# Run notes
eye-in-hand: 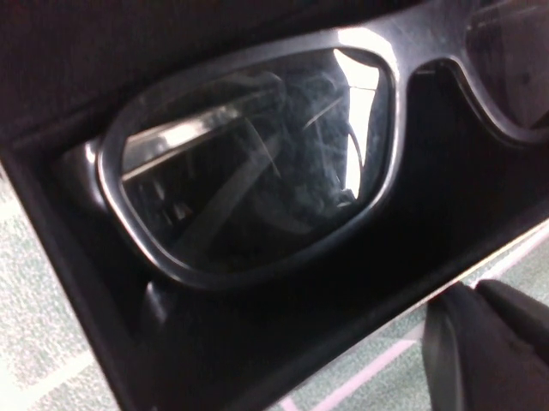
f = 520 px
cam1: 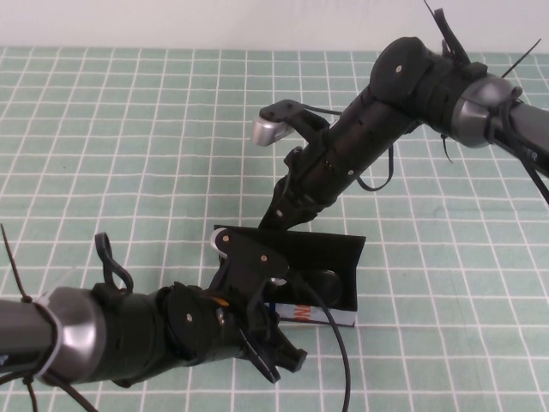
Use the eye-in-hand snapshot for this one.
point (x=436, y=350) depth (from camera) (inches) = 4.2
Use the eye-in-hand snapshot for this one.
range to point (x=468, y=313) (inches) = 3.7
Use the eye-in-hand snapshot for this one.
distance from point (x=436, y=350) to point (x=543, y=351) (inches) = 1.0
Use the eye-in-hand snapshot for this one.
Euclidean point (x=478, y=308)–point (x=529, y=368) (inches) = 0.8
